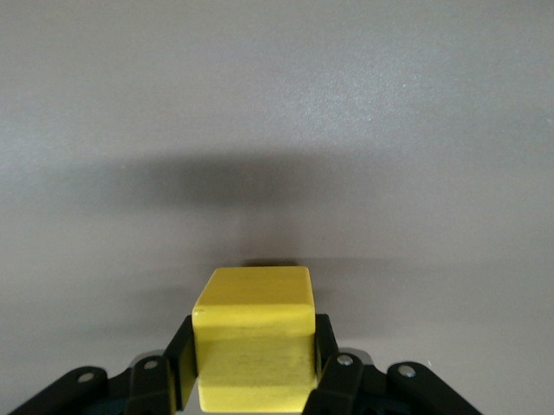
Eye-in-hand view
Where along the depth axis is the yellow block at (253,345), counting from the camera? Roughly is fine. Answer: 5 in.
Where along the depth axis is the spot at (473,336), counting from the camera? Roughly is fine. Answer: 8 in.
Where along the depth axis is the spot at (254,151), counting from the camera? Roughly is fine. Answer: 7 in.
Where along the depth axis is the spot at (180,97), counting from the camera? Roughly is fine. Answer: 7 in.
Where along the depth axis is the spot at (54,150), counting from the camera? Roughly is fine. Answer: 7 in.
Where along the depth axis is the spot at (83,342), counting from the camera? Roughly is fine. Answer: 8 in.
